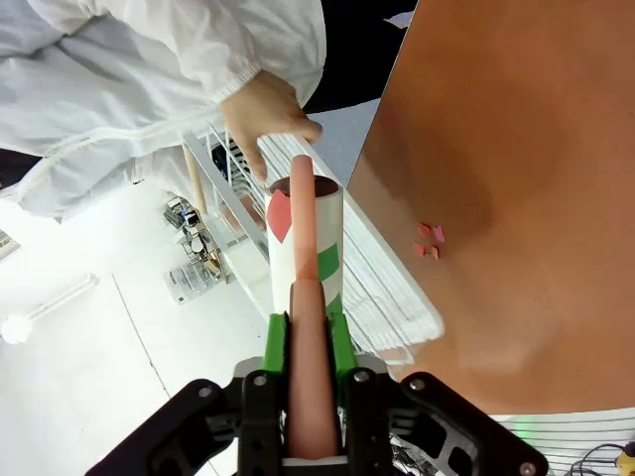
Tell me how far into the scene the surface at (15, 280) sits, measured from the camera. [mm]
approx. 3619 mm

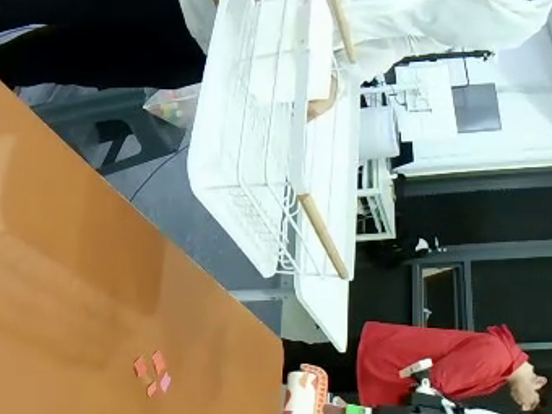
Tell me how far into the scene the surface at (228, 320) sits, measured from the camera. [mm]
approx. 1044 mm

